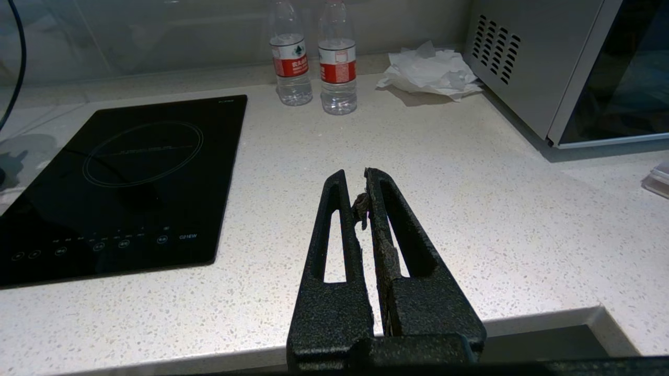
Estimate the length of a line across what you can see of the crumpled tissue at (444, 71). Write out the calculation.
Physical span ~ 17.4 cm
Endpoints: (390, 62), (477, 77)
Apparent span = sqrt((477 - 390)**2 + (77 - 62)**2) = 88 px
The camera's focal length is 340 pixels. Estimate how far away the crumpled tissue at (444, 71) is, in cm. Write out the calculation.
Distance = focal length * physical span / apparent span = 340 * 17.4 / 88 = 67.2 cm
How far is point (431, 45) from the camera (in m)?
0.73
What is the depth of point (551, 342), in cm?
35.9
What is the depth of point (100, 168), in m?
0.53
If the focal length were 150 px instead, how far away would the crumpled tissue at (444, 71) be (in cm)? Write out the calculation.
Distance = focal length * physical span / apparent span = 150 * 17.4 / 88 = 29.7 cm
